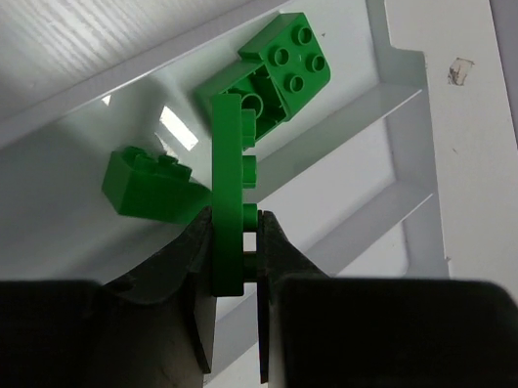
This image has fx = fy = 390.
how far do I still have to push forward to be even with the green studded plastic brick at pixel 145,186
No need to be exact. 1 cm
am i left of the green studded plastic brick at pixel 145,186 no
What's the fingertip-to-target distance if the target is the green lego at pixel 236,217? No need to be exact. 3 cm
